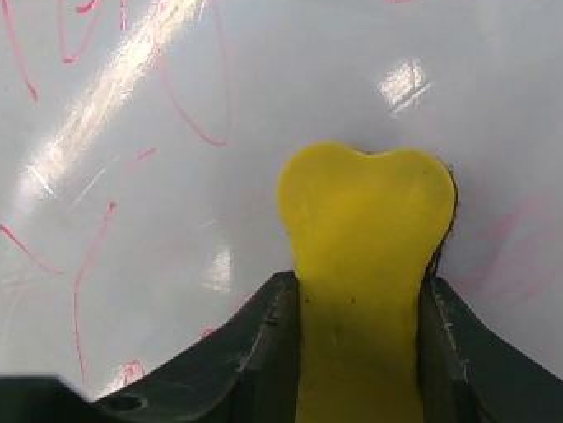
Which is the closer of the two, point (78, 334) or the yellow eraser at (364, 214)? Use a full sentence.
Of point (78, 334) and the yellow eraser at (364, 214), the shallower in depth is the yellow eraser at (364, 214).
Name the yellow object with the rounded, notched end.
a whiteboard eraser
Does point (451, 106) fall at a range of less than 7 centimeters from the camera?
no
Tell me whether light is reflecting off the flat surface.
yes, it is
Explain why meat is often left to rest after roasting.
Resting lets the juices settle back through the meat so fewer run out when it is cut.
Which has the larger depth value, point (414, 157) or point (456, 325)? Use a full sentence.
As for point (414, 157) and point (456, 325), the farther away is point (414, 157).
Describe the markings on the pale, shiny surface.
thin red or pink pen strokes
